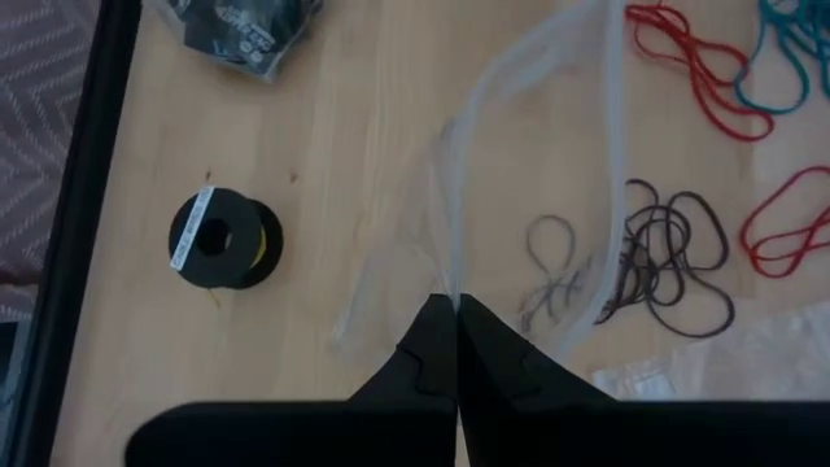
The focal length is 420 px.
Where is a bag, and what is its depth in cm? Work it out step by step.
Position in the image: (502, 232)
Edge pixels: (428, 149), (620, 245)
Size in the image = √((620 − 428)² + (245 − 149)²) = 215 px
Real size ≈ 14.3 cm
Depth = focal length × real size / size in the image = 420 × 14.3 / 215 = 27.9 cm
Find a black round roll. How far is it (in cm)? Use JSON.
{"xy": [235, 253], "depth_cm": 27.5}
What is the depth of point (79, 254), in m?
0.321
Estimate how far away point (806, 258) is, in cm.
25.4
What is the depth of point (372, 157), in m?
0.305
